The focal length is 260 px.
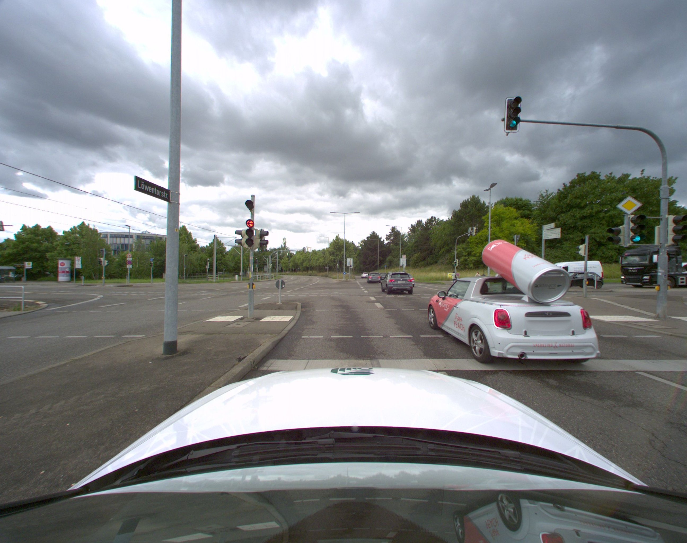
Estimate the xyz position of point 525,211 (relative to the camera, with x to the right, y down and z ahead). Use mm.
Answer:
(38648, -12602, 56074)

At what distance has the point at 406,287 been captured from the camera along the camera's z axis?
1635 centimetres

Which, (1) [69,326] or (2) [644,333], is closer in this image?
(2) [644,333]

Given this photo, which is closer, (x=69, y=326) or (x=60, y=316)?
(x=69, y=326)

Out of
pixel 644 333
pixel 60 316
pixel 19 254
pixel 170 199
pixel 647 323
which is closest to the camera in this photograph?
pixel 170 199

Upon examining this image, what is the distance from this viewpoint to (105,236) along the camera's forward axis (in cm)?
6963

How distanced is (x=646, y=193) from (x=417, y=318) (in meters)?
55.8

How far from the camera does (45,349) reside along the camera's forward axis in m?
5.17

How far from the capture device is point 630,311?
894 cm

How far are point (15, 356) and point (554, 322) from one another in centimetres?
917

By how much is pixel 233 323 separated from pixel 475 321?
642 cm

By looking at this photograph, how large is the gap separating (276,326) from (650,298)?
17960 mm

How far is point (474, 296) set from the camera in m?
4.71

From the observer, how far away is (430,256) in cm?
6882

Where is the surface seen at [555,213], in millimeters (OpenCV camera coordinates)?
(37658, -10086, 46633)

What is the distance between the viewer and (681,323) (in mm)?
7000

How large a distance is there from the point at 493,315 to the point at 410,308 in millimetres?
6564

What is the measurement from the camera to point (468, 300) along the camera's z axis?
485 cm

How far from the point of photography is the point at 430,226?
6946 centimetres

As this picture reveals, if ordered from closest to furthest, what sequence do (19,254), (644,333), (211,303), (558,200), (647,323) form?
(644,333), (647,323), (211,303), (558,200), (19,254)

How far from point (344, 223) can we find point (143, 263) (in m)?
36.2

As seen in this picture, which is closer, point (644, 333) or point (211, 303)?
point (644, 333)

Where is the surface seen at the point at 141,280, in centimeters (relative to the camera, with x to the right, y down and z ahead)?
(-3496, 177, 4337)
